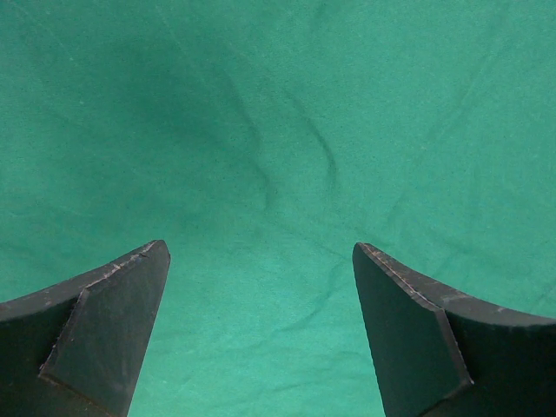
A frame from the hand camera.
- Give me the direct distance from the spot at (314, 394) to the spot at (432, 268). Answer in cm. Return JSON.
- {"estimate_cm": 15.7}
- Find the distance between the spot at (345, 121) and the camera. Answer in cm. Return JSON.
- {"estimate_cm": 22.8}
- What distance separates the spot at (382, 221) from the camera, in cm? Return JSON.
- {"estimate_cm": 25.8}
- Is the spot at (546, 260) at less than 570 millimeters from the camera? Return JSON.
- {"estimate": true}
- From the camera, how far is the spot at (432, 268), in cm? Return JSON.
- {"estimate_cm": 27.8}
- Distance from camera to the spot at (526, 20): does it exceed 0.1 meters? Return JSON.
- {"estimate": true}
